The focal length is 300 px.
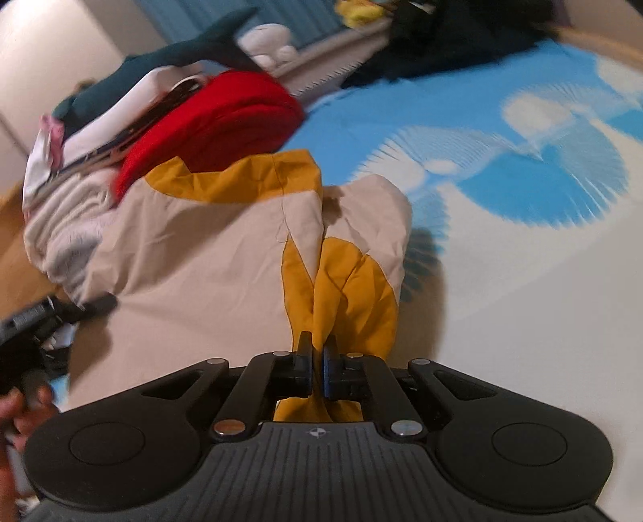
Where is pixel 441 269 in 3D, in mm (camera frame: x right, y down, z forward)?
(122, -2, 284)

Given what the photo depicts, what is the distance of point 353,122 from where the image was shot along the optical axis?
2.045ft

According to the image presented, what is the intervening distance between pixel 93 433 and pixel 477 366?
241mm

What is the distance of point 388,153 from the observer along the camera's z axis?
47.1 centimetres

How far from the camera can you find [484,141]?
36.9 cm

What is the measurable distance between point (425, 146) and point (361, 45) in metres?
0.912

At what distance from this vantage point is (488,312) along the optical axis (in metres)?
0.231

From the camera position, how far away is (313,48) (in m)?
1.069

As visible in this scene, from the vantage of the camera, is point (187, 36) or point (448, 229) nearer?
point (448, 229)

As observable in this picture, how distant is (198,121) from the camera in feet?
2.120

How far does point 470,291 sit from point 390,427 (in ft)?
0.764

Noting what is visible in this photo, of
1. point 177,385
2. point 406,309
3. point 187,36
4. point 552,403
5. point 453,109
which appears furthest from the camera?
point 187,36

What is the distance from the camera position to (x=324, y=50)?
99.4 centimetres

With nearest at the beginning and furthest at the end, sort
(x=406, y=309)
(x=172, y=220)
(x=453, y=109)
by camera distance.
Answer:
(x=172, y=220), (x=406, y=309), (x=453, y=109)

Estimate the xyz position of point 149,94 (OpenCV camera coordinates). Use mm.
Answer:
(-491, -510, 650)

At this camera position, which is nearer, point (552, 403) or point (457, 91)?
point (552, 403)

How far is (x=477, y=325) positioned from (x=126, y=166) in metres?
0.933

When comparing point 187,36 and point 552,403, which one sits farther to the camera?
point 187,36

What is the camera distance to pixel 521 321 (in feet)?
0.688

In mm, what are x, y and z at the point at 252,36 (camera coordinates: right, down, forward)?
(-292, -1013, 978)

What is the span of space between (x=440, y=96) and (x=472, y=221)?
16.02 inches

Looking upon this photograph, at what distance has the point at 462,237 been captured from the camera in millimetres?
293

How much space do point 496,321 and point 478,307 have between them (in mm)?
23
